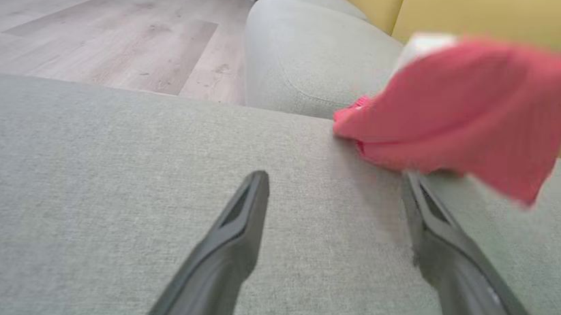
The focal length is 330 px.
The point at (331,82) and the yellow backrest near (509,3) sit about 24.9 inches from each other.
The point at (88,94) and the garment near (476,111) sit about 14.3 inches from each other.
The point at (339,24) and the point at (324,112) sit about 25.1 inches from each other.
The point at (131,149) and the point at (534,150) sit about 10.9 inches from each other.
Along the camera's viewing axis, the garment near (476,111) is 6.7 inches out.
